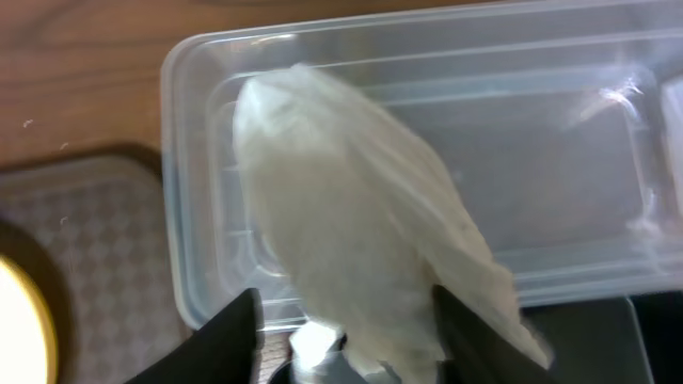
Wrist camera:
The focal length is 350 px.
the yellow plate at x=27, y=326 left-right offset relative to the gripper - Left 209 mm.
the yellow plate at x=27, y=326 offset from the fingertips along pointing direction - 98 mm.
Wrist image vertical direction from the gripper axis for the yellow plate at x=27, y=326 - Down.
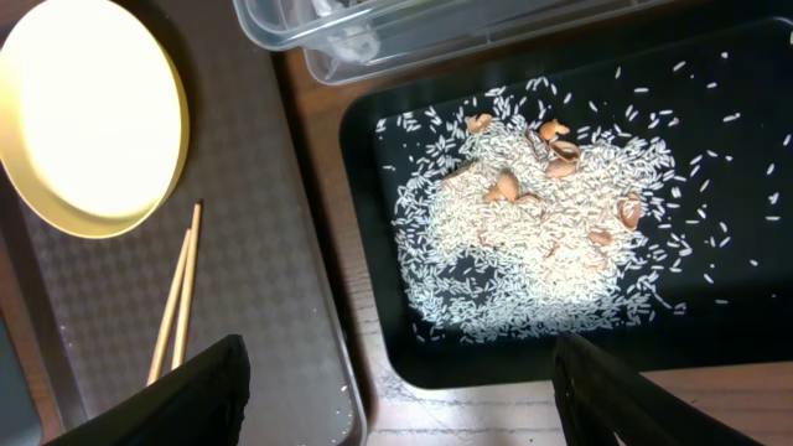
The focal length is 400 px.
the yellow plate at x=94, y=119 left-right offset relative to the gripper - Left 248 mm.
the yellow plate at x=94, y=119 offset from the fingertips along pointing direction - 261 mm.
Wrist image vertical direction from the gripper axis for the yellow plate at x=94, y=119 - Up.
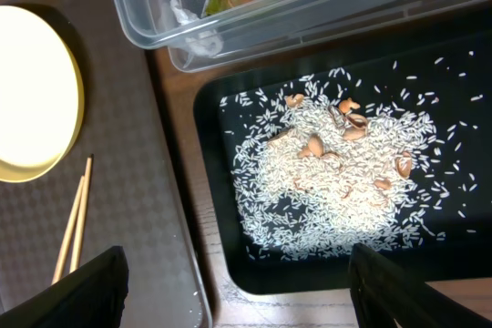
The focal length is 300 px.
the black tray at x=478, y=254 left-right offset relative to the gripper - Right 198 mm.
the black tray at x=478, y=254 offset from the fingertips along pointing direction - 114 mm.
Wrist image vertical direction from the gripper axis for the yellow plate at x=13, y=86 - Up.
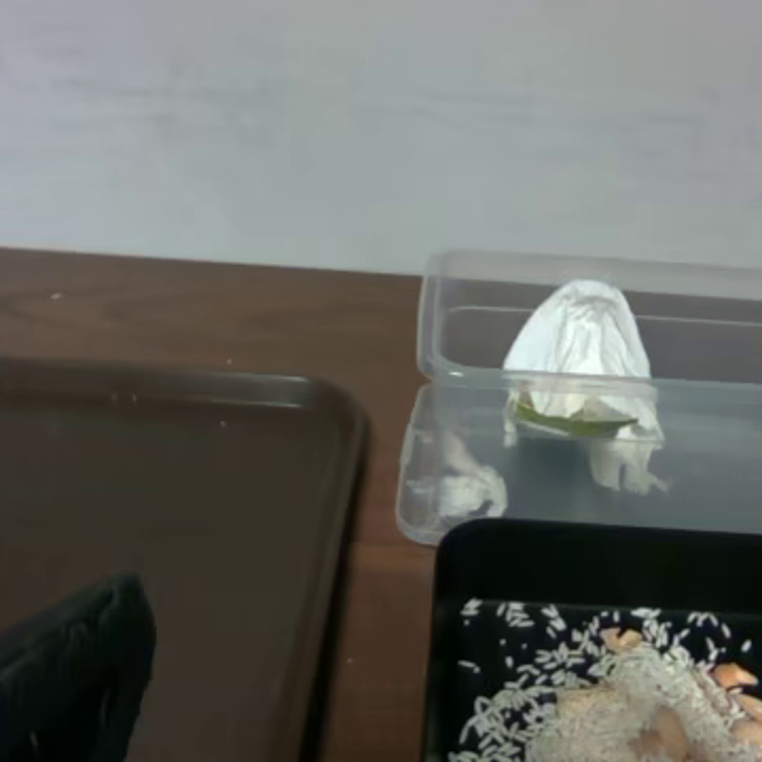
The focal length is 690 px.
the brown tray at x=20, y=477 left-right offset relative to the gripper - Left 233 mm.
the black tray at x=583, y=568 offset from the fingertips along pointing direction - 168 mm.
